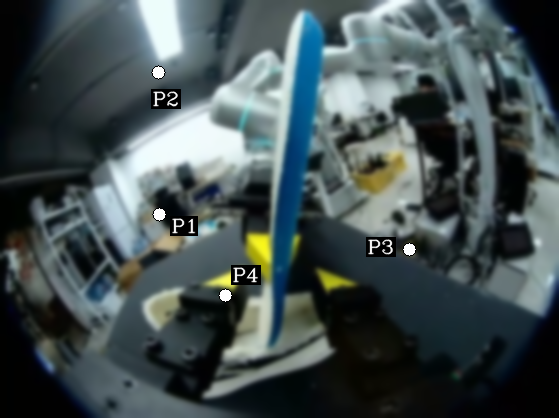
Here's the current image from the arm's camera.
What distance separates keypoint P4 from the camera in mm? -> 75mm or so.
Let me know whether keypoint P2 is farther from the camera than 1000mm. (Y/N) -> Y.
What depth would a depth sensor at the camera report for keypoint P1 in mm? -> Approximately 3084mm.
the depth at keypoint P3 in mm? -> It's roughly 1009mm from the lens.
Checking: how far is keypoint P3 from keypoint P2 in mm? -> Straight line: 4519mm.
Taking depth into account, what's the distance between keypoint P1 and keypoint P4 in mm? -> I get 3845mm.
